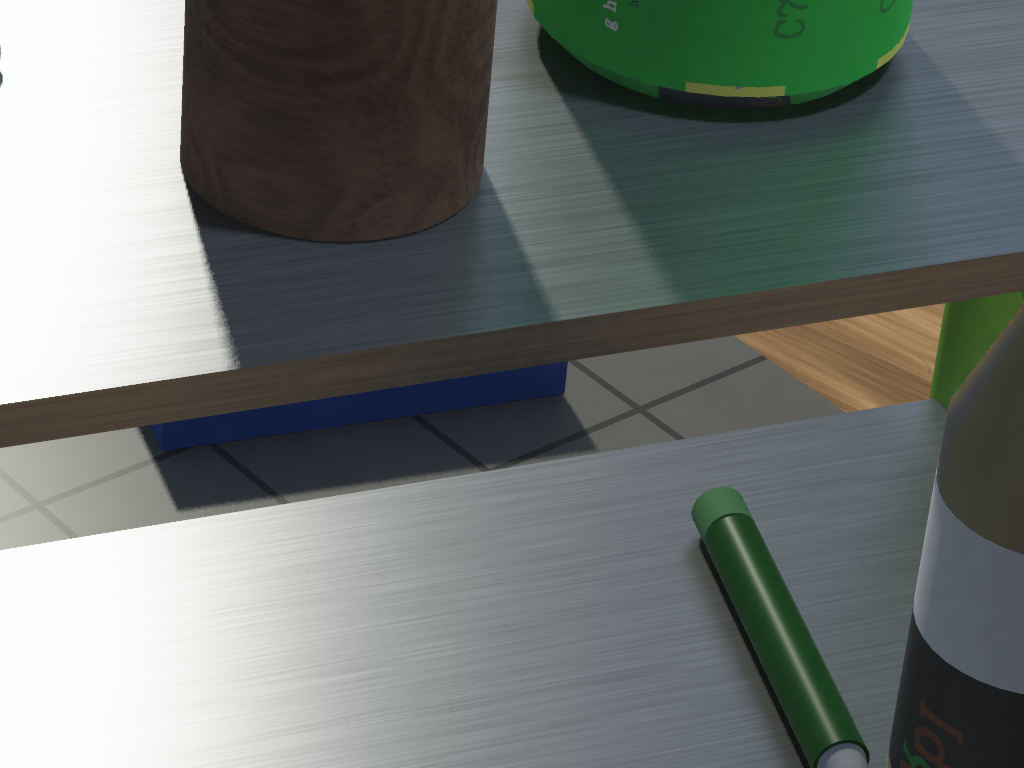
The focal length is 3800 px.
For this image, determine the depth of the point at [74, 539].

89.0 centimeters.

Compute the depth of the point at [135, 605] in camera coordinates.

87.1 centimeters.

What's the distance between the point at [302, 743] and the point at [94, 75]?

19.4 centimeters.

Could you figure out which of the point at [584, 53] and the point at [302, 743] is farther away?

The point at [302, 743].

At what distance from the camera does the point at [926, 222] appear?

67.9 centimeters.

